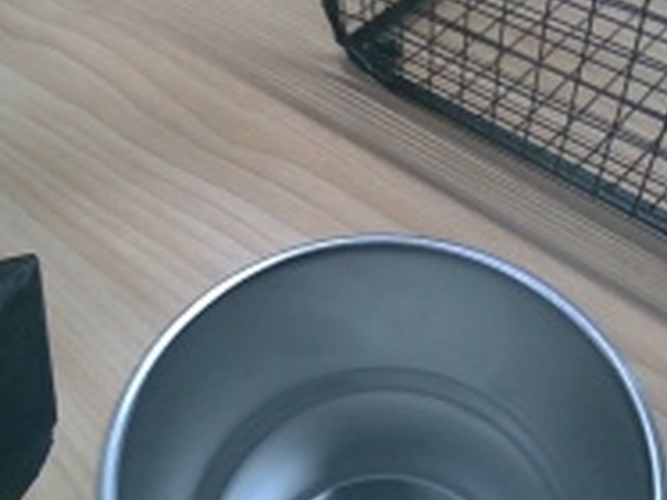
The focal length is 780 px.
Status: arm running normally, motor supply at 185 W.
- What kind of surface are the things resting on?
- They are resting on a light surface with a wood grain.
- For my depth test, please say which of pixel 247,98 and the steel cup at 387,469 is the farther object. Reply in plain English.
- pixel 247,98
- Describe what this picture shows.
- It shows an open, round silver metal container on a light wood-grain surface, with part of a dark wire mesh basket at the top right and a dark object at the left edge.
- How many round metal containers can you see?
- There is one round metal container.
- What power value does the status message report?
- The status message reports 185 W.
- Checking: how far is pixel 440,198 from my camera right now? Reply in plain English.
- Roughly 25.2 cm from the viewpoint.
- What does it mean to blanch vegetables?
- Boiling them briefly, then cooling them in ice water.
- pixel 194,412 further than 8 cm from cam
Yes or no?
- Yes.
